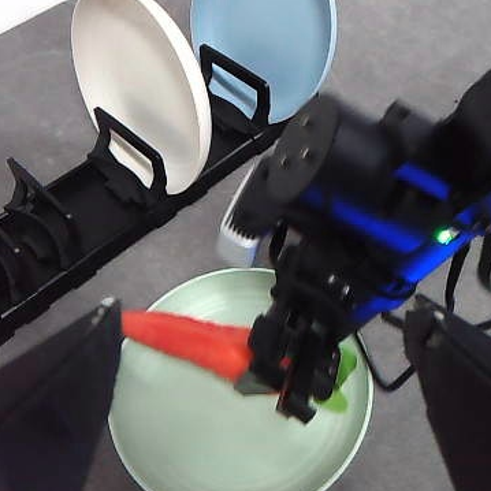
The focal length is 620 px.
Estimate how much forward motion is left before the fingertips draw level with the green plate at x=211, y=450. Report lengths in cm. Round it.
25
How big is the sideways gap from the hand to the green plate, and which way? Report lengths in cm. Round it. Positive means right.
-4
